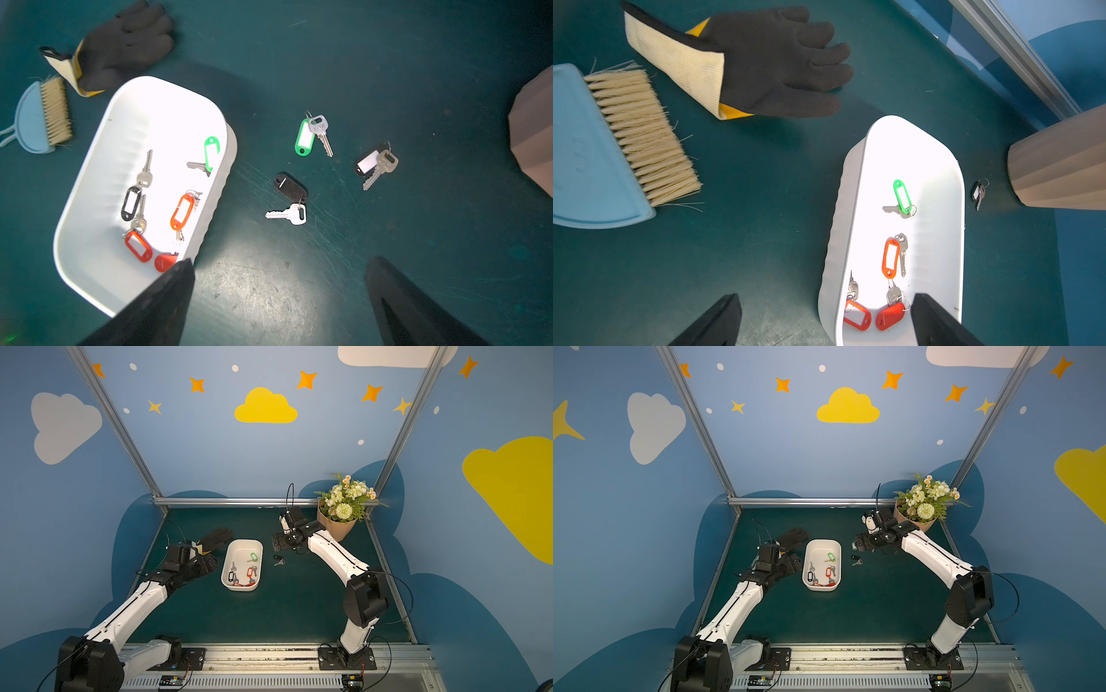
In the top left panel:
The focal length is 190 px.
Which way should the end effector shift to line up with the green tag @ column 211, row 152, left or right? left
Tell me the distance from the viewpoint to the orange tag @ column 182, row 211. Round it. 27 centimetres
Can you confirm the black tag @ column 131, row 203 lies to the right of the end effector? no
sideways + vertical offset from gripper axis to the green-tagged key @ column 304, row 138
Round it. right 3 centimetres, up 0 centimetres
lateral delta fingertips to the orange tag @ column 182, row 211
Round it. left 14 centimetres
